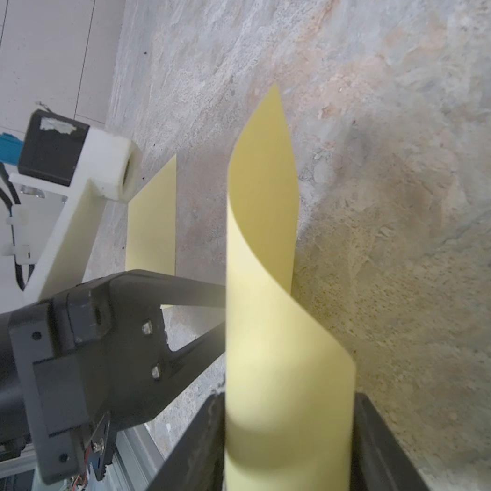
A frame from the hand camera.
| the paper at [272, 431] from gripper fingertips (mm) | 24 |
